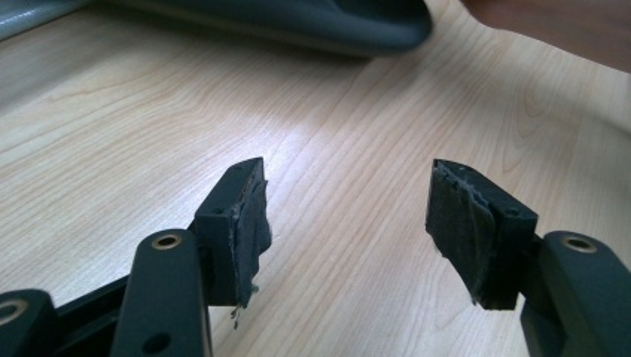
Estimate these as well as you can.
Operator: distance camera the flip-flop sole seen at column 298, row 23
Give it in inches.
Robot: 7.5 inches
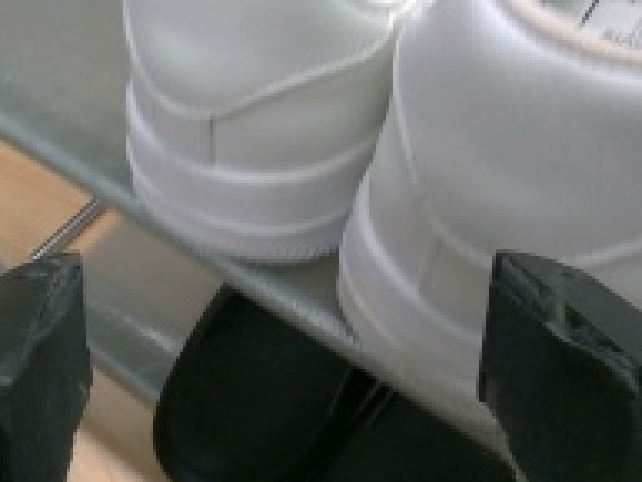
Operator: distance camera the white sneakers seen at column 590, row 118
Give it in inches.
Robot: 5.3 inches
